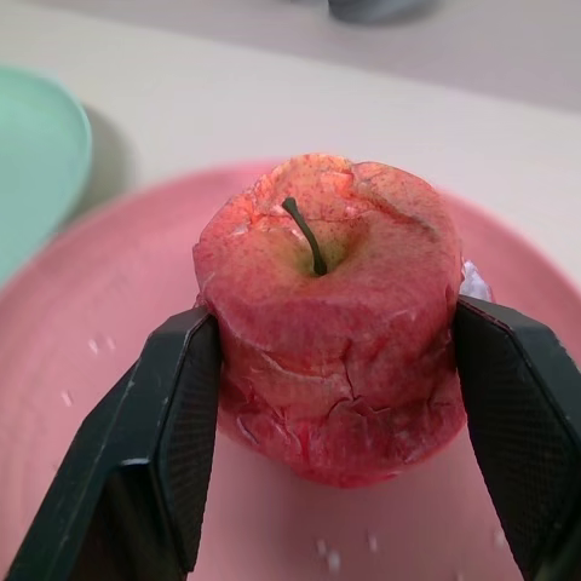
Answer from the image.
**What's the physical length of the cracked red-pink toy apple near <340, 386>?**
about 2.8 inches

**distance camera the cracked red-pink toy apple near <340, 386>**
about 3.4 inches

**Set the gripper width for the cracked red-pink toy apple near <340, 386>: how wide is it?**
about 1.8 inches

